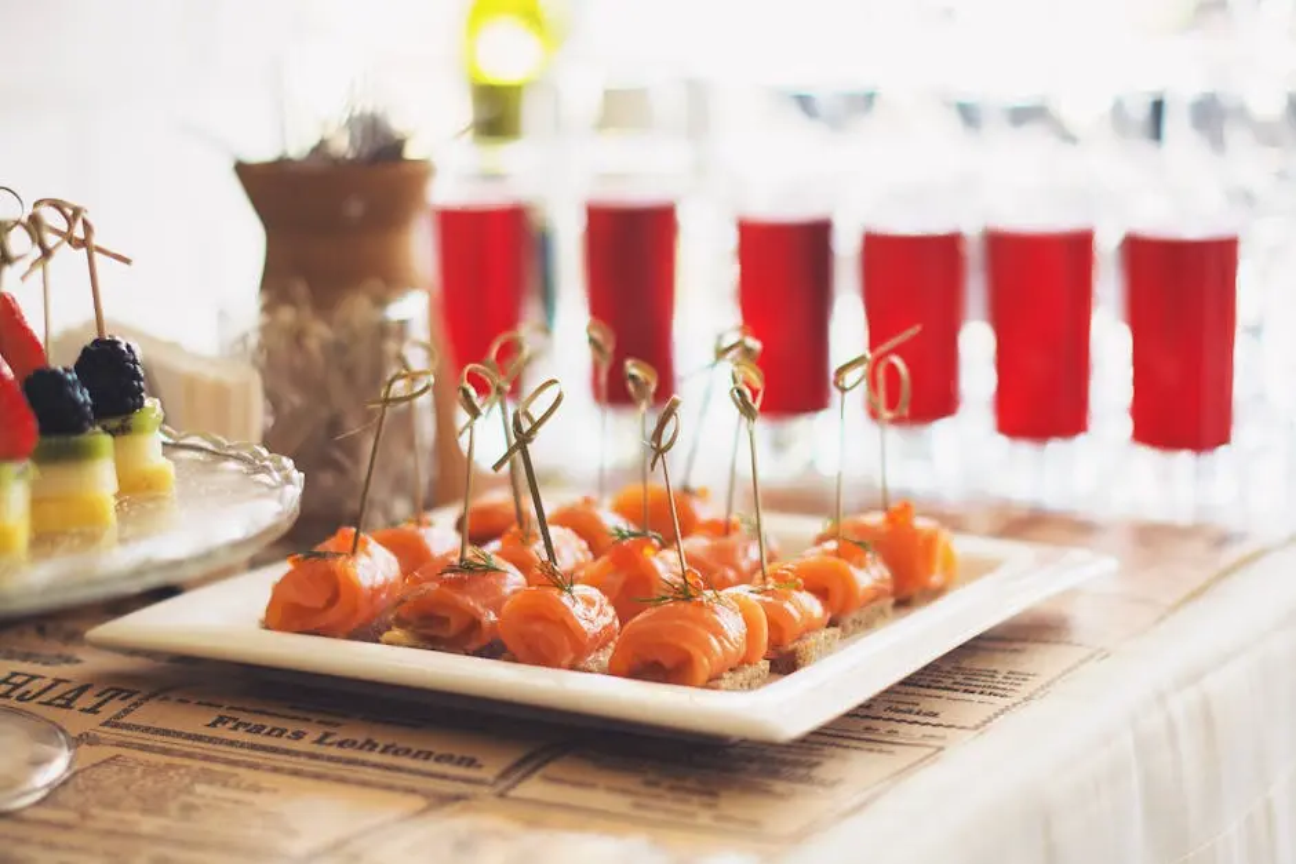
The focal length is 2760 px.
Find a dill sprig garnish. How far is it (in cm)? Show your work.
Pixel: (679, 593)
Edge pixels: (634, 600), (719, 591)
Apparent size = √((719 − 634)² + (600 − 591)²) = 85 px
Physical size ≈ 2.8 cm
Distance from the camera = focal length × physical size / apparent size = 2760 × 2.8 / 85 = 90.9 cm
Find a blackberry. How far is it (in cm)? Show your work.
Pixel: (112, 376)
Edge pixels: (98, 339), (124, 415)
Apparent size = √((124 − 98)² + (415 − 339)²) = 80 px
Physical size ≈ 2.7 cm
Distance from the camera = focal length × physical size / apparent size = 2760 × 2.7 / 80 = 93.2 cm
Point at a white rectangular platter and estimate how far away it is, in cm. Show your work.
Pixel: (632, 700)
Edge pixels: (101, 645), (1114, 562)
Apparent size = √((1114 − 101)² + (645 − 562)²) = 1016 px
Physical size ≈ 33.8 cm
Distance from the camera = focal length × physical size / apparent size = 2760 × 33.8 / 1016 = 91.8 cm
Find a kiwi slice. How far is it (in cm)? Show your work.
Pixel: (73, 448)
Edge pixels: (33, 454), (112, 445)
Apparent size = √((112 − 33)² + (454 − 445)²) = 80 px
Physical size ≈ 2.5 cm
Distance from the camera = focal length × physical size / apparent size = 2760 × 2.5 / 80 = 86.2 cm
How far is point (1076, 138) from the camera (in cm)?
137.5
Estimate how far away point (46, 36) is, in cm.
145.9
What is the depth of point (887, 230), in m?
1.30
